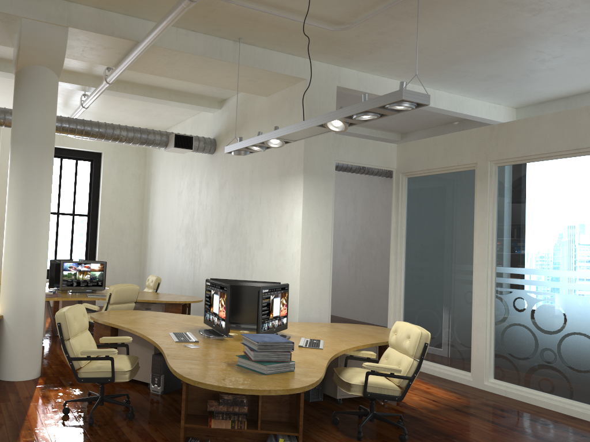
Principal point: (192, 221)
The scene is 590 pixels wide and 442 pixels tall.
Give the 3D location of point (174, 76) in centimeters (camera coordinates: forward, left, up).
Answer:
(755, 27, 213)

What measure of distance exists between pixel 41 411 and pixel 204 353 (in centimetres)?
177

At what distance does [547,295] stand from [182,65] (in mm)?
5351

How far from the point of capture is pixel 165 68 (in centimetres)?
722

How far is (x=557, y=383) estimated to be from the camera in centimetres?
580

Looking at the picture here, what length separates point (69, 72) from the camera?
852 centimetres

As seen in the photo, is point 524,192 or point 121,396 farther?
point 524,192

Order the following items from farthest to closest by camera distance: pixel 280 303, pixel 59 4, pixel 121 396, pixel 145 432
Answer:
pixel 59 4 → pixel 280 303 → pixel 121 396 → pixel 145 432

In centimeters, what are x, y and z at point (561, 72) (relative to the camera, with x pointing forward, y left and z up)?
(744, -536, 217)

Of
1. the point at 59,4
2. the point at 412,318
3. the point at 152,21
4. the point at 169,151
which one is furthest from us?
the point at 169,151

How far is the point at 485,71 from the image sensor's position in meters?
7.54

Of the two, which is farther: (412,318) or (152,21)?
(412,318)

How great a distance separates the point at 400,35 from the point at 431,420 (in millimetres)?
4559

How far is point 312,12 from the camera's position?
596cm

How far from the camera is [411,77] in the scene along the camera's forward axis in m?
7.95

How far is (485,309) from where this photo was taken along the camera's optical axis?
656 centimetres

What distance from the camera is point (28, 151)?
6018 millimetres

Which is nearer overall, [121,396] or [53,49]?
[121,396]

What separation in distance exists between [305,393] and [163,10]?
4734 mm

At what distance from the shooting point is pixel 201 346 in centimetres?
470

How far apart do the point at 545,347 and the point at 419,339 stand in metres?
2.53

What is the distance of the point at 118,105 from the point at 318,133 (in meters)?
6.00

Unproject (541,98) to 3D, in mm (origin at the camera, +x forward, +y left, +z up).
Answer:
(8683, -5930, 2081)
